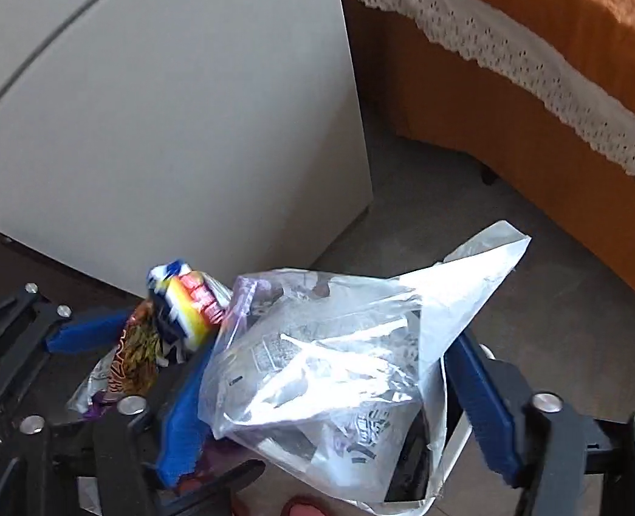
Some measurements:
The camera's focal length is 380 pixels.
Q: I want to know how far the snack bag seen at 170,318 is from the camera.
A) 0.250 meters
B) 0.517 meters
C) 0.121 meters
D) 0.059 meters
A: C
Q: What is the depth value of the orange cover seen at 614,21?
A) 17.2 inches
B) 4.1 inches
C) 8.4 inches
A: C
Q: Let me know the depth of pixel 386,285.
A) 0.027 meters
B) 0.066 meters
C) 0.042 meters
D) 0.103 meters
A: D
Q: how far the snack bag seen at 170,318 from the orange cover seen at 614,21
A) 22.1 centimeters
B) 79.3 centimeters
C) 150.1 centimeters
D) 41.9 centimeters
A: D
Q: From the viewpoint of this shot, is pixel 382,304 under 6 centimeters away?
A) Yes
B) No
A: B
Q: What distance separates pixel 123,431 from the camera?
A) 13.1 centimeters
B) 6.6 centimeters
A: B
